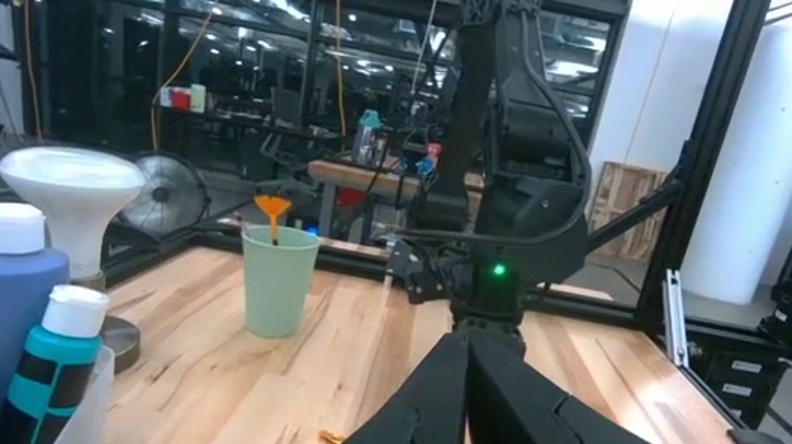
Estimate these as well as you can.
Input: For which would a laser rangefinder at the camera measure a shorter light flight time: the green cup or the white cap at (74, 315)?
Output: the white cap
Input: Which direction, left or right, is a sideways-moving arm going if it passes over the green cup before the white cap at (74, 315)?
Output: left
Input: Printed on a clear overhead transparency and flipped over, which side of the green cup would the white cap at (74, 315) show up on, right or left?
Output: right
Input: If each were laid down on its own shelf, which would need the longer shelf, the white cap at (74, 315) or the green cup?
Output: the green cup
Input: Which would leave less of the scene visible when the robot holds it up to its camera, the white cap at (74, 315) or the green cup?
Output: the green cup
